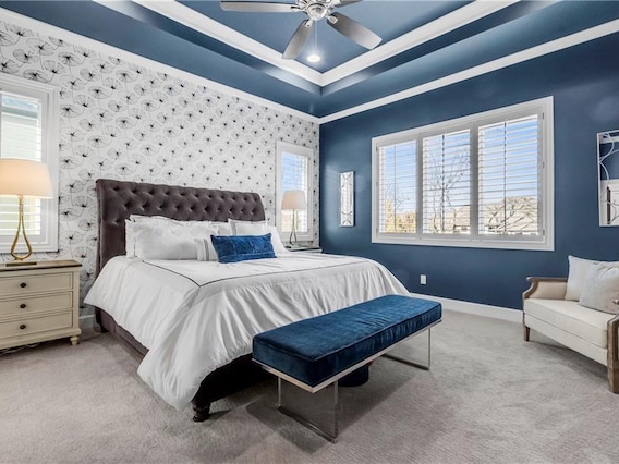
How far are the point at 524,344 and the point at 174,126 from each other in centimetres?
433

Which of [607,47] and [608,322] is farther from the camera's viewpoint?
[607,47]

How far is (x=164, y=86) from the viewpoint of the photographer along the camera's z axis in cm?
390

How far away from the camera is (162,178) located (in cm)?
394

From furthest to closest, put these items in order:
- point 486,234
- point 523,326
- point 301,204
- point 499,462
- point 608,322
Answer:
point 301,204
point 486,234
point 523,326
point 608,322
point 499,462

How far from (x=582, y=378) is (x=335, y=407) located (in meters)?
1.89

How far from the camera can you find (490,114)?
3941 millimetres

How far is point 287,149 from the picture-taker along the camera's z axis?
5343mm

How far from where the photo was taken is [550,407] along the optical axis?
198 centimetres

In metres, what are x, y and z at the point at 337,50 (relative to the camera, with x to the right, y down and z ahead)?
(0.32, -2.15, 3.97)

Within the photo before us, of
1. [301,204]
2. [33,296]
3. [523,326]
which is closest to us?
[33,296]

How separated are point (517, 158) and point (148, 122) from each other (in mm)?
4160

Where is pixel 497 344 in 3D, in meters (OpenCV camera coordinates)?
(1.66, 1.00, 3.03)

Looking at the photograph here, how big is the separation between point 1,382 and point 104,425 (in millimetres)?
1083

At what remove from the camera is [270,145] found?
511cm

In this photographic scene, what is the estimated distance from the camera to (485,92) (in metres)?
3.99

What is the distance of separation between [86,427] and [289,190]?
407 centimetres

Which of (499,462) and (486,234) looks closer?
(499,462)

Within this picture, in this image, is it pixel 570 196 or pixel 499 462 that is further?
pixel 570 196

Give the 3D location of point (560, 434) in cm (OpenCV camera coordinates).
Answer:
(127, 102, 173)

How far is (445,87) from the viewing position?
430cm

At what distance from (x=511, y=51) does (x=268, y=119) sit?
313 centimetres

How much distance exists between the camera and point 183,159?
4.13 m
